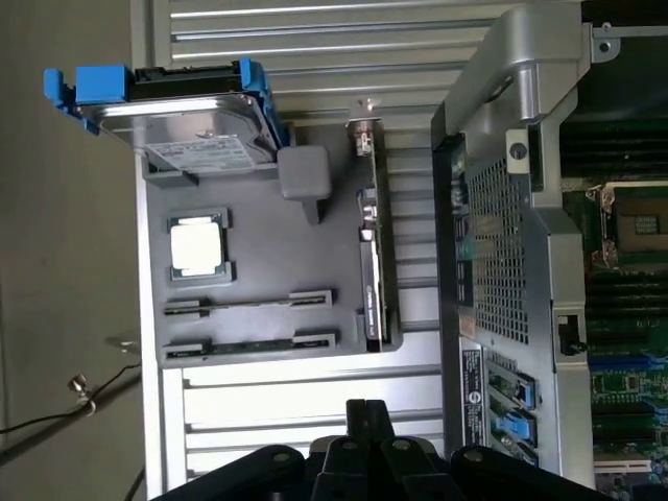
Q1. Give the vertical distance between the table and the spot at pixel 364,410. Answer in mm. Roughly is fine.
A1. 235 mm

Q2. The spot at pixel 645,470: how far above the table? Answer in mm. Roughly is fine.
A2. 30 mm

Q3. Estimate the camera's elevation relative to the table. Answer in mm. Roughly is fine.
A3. 371 mm

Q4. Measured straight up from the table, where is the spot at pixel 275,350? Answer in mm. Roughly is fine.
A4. 19 mm

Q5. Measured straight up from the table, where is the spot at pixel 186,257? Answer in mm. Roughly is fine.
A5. 22 mm

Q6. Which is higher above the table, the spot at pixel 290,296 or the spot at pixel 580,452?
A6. the spot at pixel 580,452

